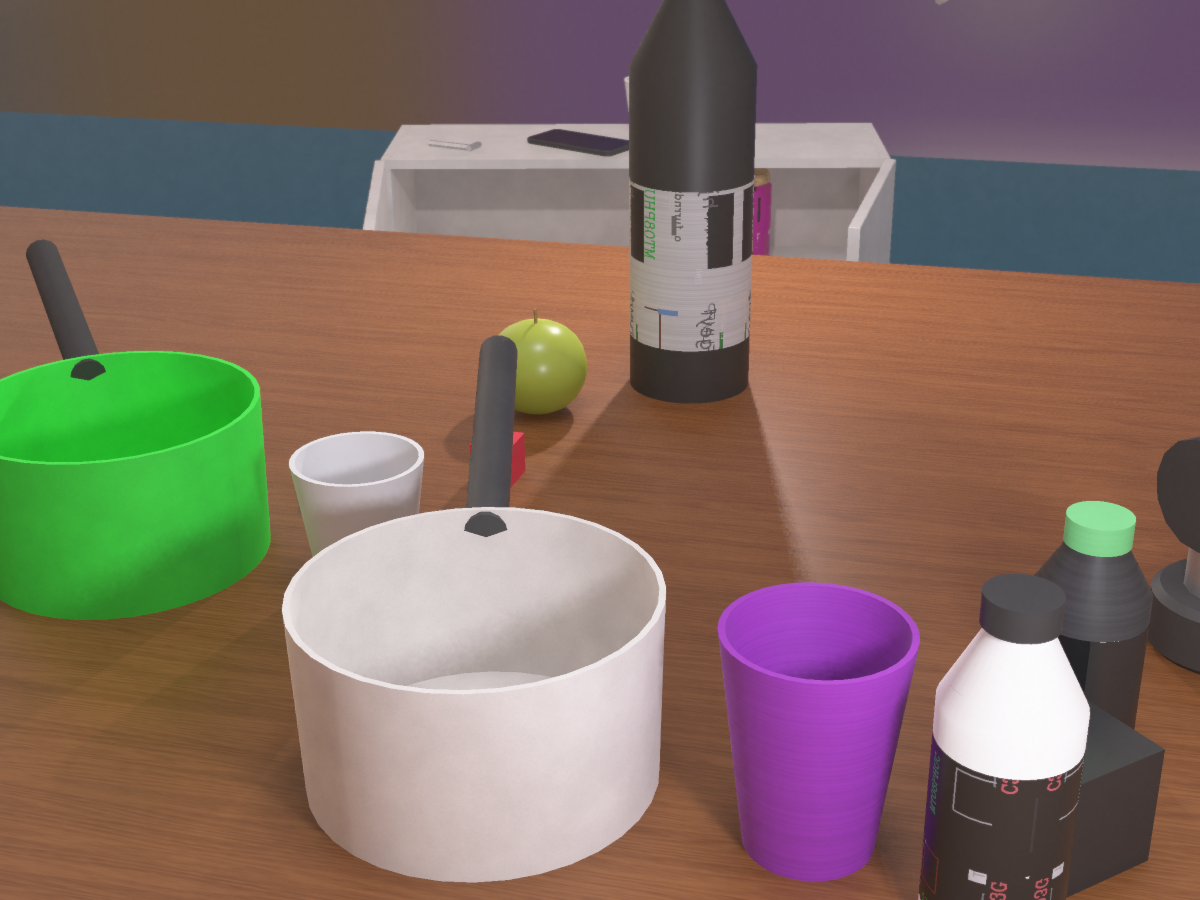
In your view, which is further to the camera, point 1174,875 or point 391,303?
point 391,303

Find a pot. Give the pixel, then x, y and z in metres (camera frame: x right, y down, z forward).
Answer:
[132,505], at (-0.250, 0.030, 0.875)

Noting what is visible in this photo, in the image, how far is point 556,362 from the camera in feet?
3.68

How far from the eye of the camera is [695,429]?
1.13 metres

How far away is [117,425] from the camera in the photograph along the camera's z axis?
102.5 cm

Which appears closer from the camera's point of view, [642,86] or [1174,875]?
[1174,875]

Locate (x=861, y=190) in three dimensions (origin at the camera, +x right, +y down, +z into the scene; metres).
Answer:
(0.384, -0.381, 2.399)

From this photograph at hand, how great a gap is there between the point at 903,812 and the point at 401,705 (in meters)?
0.24

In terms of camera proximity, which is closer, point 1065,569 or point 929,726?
point 1065,569

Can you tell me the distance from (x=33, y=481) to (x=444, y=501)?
0.859 ft

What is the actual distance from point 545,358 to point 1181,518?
45.4cm

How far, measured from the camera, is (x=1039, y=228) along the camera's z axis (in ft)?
14.82

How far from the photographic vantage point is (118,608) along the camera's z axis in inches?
35.34

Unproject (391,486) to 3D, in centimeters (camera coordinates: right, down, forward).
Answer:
(-11.2, 2.0, 87.5)

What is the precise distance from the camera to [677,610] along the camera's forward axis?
90.2 cm

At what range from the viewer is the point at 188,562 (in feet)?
2.97

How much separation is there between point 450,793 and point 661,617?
118mm

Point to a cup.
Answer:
(814, 728)

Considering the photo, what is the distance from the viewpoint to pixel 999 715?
23.46 inches
